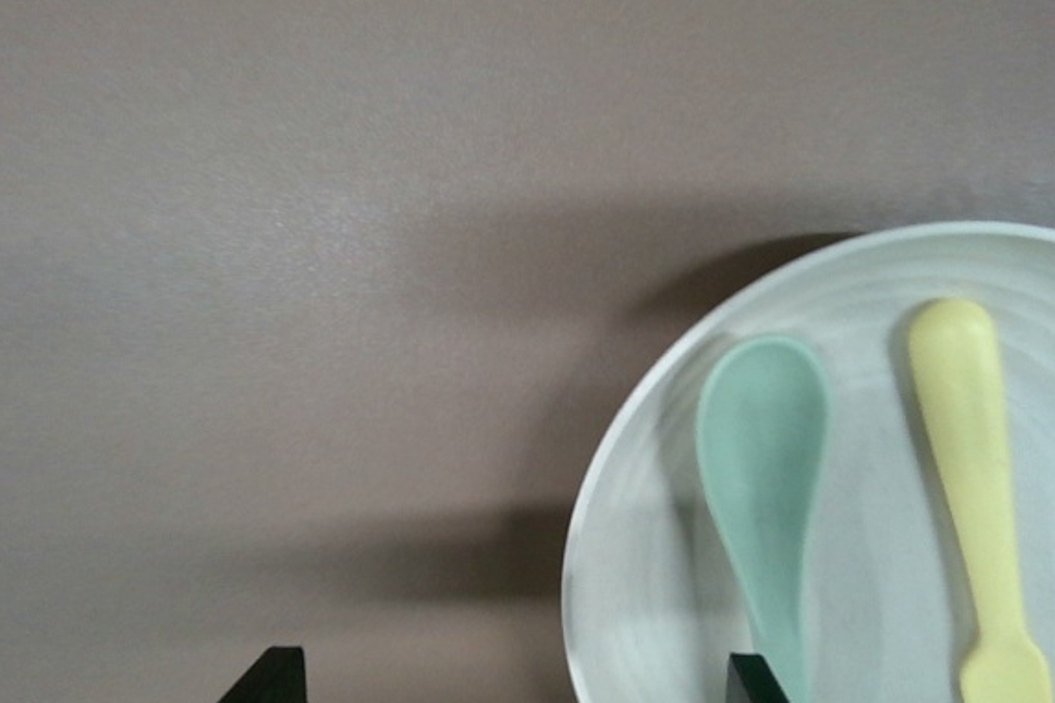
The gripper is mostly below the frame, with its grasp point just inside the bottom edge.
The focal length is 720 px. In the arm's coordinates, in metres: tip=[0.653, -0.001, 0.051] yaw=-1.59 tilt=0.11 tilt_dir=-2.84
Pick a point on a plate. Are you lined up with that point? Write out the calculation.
Plate: pixel (656, 622)
Going straight down, the gripper lands at: (521, 594)
Error right in the picture ≈ 0.041 m
Error up in the picture ≈ -0.009 m
Picture right, in the arm's axes = (cos(yaw), sin(yaw)) = (cos(-1.59), sin(-1.59)) = (-0.019, -1.000)
Picture up, in the arm's axes = (-sin(yaw), cos(yaw)) = (1.000, -0.019)
Move = error right * picture right + error up * picture up = 0.041 * (-0.019, -1.000) + (-0.009) * (1.000, -0.019) = (-0.010, -0.041) m
New position = tip + move = (0.653, -0.001) + (-0.010, -0.041) = (0.643, -0.042) m
Distance to move = sqrt((-0.010)^2 + (-0.041)^2) = 0.042 m
Lined up (within 0.02 m)? 0.042 >= 0.02, so no
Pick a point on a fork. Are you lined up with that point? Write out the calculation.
Fork: pixel (1004, 678)
Going straight down, the gripper lands at: (521, 594)
Error right in the picture ≈ 0.149 m
Error up in the picture ≈ -0.030 m
Picture right, in the arm's axes = (cos(yaw), sin(yaw)) = (cos(-1.59), sin(-1.59)) = (-0.019, -1.000)
Picture up, in the arm's axes = (-sin(yaw), cos(yaw)) = (1.000, -0.019)
Move = error right * picture right + error up * picture up = 0.149 * (-0.019, -1.000) + (-0.030) * (1.000, -0.019) = (-0.033, -0.148) m
New position = tip + move = (0.653, -0.001) + (-0.033, -0.148) = (0.620, -0.149) m
Distance to move = sqrt((-0.033)^2 + (-0.148)^2) = 0.152 m
Lined up (within 0.02 m)? 0.152 >= 0.02, so no
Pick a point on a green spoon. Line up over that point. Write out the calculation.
Green spoon: pixel (763, 398)
Going straight down, the gripper lands at: (521, 594)
Error right in the picture ≈ 0.069 m
Error up in the picture ≈ 0.060 m
Picture right, in the arm's axes = (cos(yaw), sin(yaw)) = (cos(-1.59), sin(-1.59)) = (-0.019, -1.000)
Picture up, in the arm's axes = (-sin(yaw), cos(yaw)) = (1.000, -0.019)
Move = error right * picture right + error up * picture up = 0.069 * (-0.019, -1.000) + 0.060 * (1.000, -0.019) = (0.059, -0.070) m
New position = tip + move = (0.653, -0.001) + (0.059, -0.070) = (0.712, -0.071) m
Distance to move = sqrt(0.059^2 + (-0.070)^2) = 0.092 m
Lined up to begin with (within 0.02 m)? 0.092 >= 0.02, so no
